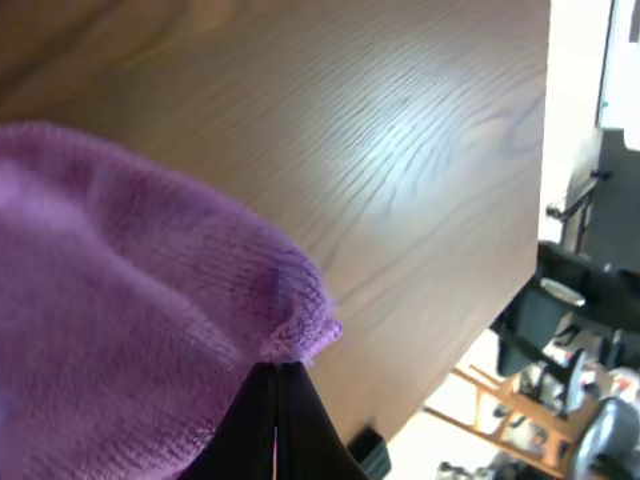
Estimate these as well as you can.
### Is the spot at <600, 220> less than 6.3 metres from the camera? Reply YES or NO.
YES

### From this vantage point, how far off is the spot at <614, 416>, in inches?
101.1 inches

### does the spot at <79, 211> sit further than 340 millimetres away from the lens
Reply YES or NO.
NO

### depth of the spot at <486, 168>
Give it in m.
0.453 metres

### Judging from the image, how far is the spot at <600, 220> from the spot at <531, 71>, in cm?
414.4 centimetres

